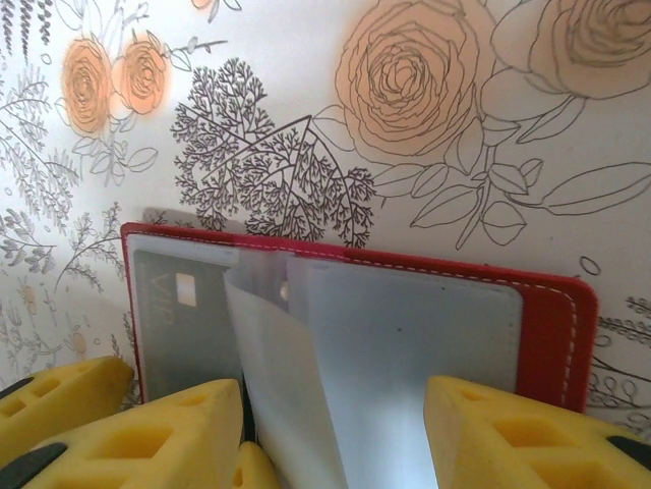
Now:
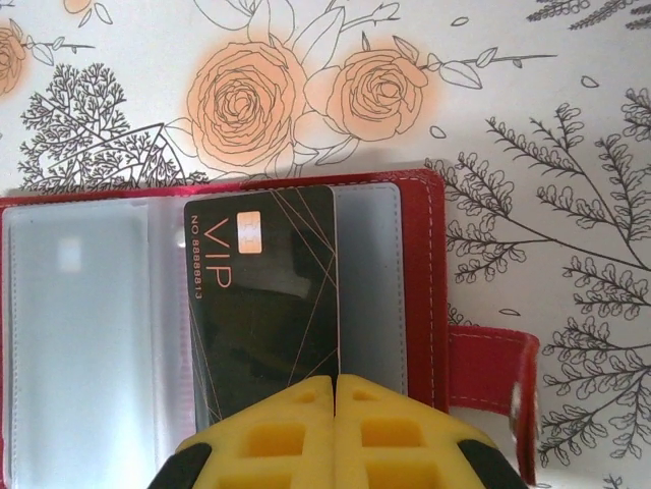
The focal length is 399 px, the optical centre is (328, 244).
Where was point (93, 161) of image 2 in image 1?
[242, 168]
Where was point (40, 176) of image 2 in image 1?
[195, 189]
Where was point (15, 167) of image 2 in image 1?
[173, 182]
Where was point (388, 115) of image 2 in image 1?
[636, 54]
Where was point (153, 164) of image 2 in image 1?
[304, 164]
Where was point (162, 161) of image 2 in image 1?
[314, 160]
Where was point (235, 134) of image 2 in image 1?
[400, 117]
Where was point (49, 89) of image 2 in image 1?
[190, 96]
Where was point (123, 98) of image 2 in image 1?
[263, 93]
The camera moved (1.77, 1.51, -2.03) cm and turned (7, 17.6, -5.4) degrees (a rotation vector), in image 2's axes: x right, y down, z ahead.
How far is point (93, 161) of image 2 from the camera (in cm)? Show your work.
Match in image 1: (242, 168)
Lens distortion: small
With the camera's turn undone = (242, 168) rotated by (-7, -17.6, 5.4) degrees = (109, 197)
Shift in y = 197 − 161 = 36 px
Pixels from centre = 197 − 244 = -47 px
Depth = (focal length × move down − pixels from centre × move ahead) ÷ shift = (399 × 1.51 − (-47) × (-2.03)) ÷ 36 = (602.49 − 95.41) ÷ 36 = 507.08 ÷ 36 = 14.1 cm
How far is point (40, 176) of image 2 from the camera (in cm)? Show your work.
Match in image 1: (195, 189)
Lens distortion: small
With the camera's turn undone = (195, 189) rotated by (-7, -17.6, 5.4) degrees = (46, 213)
Shift in y = 213 − 176 = 37 px
Pixels from centre = 213 − 244 = -31 px
Depth = (focal length × move down − pixels from centre × move ahead) ÷ shift = (399 × 1.51 − (-31) × (-2.03)) ÷ 37 = (602.49 − 62.93) ÷ 37 = 539.56 ÷ 37 = 14.6 cm
